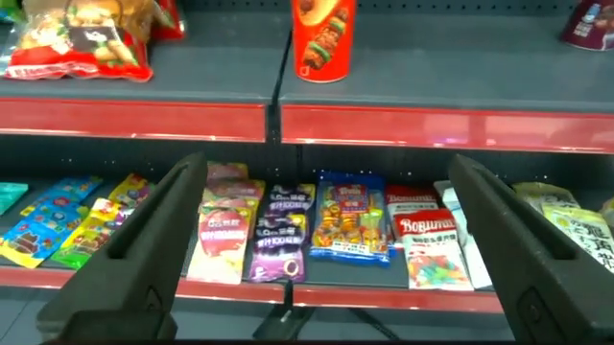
How far is the spot at pixel column 506, row 242 from me, looking through this camera?
=> 0.093 m
I want to know how far the spot at pixel column 236, row 66 is from the camera.
=> 0.390 m
Is the spot at pixel column 541, row 294 in front of the spot at pixel column 253, row 186, as seen from the camera? Write 1 for yes and 0 for no.
=> 1
Give me the depth of the spot at pixel column 79, row 197.
=> 0.782 m
Find the distance between the spot at pixel column 253, row 186 and the spot at pixel column 429, row 299.
=> 0.464 m
Estimate the camera's range to the spot at pixel column 429, row 299.
=> 0.620 m
